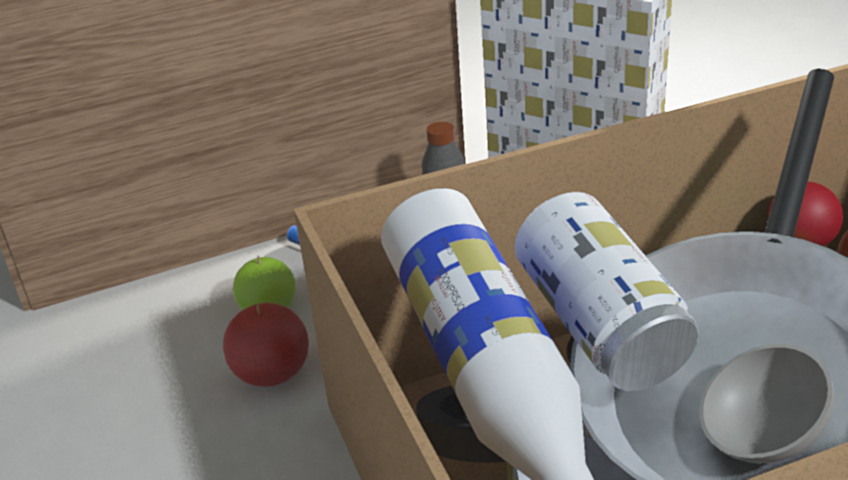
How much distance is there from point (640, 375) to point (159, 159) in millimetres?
601

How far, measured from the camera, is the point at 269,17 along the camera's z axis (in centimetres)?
106.4

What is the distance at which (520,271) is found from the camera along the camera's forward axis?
0.952m

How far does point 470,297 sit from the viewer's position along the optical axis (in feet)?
2.318

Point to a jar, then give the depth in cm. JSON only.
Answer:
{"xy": [606, 292], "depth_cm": 70.9}

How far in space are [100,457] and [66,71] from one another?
1.228 feet

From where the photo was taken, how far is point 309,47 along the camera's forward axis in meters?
1.099

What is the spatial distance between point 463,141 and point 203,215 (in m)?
0.323

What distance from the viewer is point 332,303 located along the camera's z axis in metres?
0.776

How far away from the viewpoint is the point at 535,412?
0.651m

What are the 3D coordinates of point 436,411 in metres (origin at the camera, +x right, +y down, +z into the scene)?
(0.009, 0.127, 0.763)

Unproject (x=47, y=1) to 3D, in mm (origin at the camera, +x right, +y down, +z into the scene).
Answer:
(-354, -224, 967)

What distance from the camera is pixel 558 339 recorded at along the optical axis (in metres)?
1.011

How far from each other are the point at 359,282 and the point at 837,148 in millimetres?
500

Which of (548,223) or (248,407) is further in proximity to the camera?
(248,407)

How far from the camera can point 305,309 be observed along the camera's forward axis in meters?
1.087

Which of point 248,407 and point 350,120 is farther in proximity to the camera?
point 350,120

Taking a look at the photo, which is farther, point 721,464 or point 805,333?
point 805,333
